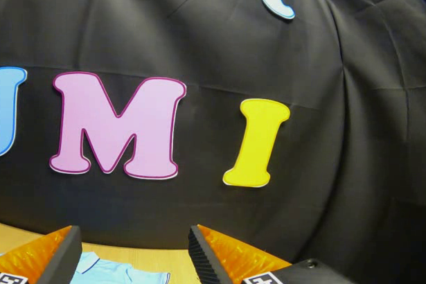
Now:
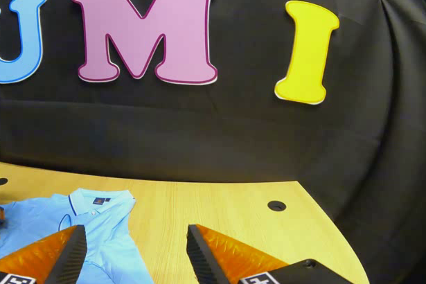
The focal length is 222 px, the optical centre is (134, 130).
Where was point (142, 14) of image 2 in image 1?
[118, 112]
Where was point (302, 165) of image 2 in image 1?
[251, 232]
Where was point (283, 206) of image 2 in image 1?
hidden
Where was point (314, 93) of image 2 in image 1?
[258, 178]
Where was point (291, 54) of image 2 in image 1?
[240, 148]
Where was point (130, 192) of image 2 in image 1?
[96, 254]
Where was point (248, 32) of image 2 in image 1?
[205, 131]
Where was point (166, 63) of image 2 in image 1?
[134, 160]
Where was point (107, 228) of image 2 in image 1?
out of view
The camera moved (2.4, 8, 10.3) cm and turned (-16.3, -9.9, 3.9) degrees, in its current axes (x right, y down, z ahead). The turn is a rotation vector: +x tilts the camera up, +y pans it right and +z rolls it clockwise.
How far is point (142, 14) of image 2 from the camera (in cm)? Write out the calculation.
Match in image 1: (118, 112)
Lens distortion: too large to triangulate
Depth ≈ 43.5 cm
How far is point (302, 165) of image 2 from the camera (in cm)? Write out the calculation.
Match in image 1: (251, 232)
Lens distortion: too large to triangulate
Depth ≈ 53.0 cm
